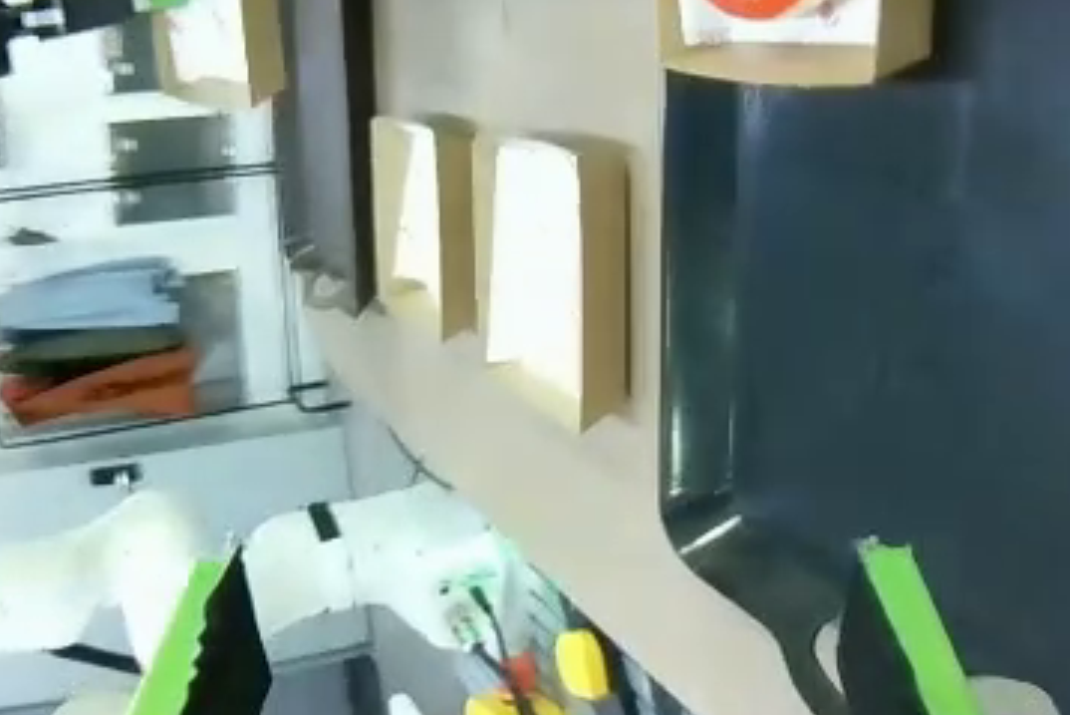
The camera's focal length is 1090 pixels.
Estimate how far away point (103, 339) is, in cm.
443.8
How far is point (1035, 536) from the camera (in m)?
0.313
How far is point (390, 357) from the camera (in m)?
0.933
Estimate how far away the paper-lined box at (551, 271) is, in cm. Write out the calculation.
Physical size ≈ 15.4 cm
Opposite edges: (550, 141), (554, 416)
Size in pixels = √((554 - 550)² + (416 - 141)²) = 275 px
Distance = focal length · physical size / size in pixels = 1090 · 15.4 / 275 = 61.0 cm
